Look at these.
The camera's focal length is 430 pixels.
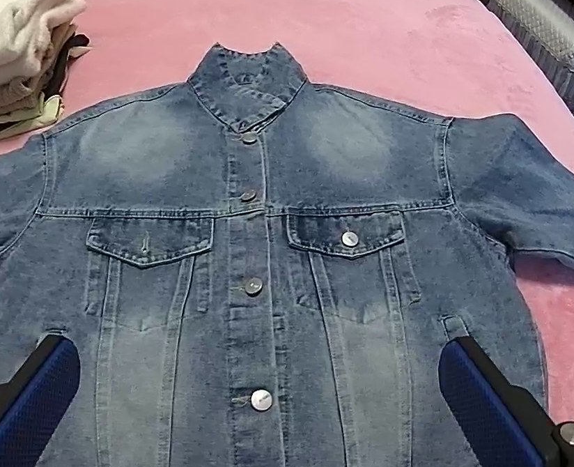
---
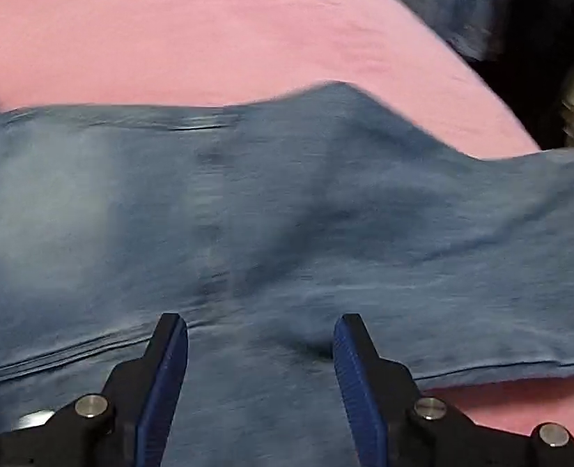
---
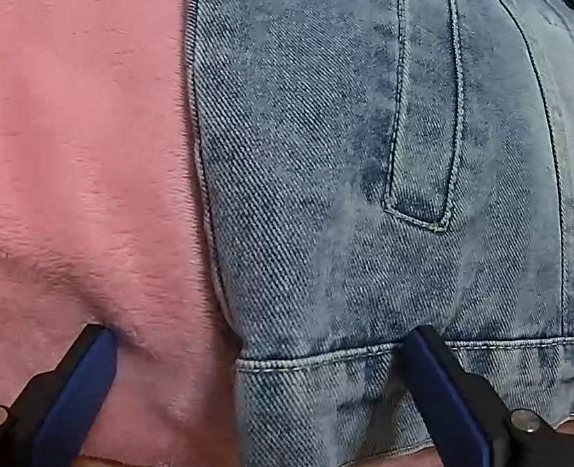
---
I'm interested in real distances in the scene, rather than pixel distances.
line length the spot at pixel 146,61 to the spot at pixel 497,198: 111 mm
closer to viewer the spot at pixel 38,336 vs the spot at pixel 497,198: the spot at pixel 38,336
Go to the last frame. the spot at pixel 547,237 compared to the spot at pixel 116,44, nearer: the spot at pixel 116,44
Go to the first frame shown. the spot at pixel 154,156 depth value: 480 mm
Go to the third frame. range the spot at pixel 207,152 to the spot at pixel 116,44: 42 mm
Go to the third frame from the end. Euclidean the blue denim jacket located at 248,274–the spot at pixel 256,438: 151 mm
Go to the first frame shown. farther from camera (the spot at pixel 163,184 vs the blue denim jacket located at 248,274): the spot at pixel 163,184
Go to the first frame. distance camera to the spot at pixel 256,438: 305 mm
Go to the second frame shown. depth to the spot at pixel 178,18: 403 mm
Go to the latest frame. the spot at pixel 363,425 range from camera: 101 mm
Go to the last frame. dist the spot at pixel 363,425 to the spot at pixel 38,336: 84 mm
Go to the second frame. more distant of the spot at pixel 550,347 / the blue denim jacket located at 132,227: the blue denim jacket located at 132,227
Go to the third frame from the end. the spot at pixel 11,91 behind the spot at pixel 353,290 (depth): 79 mm
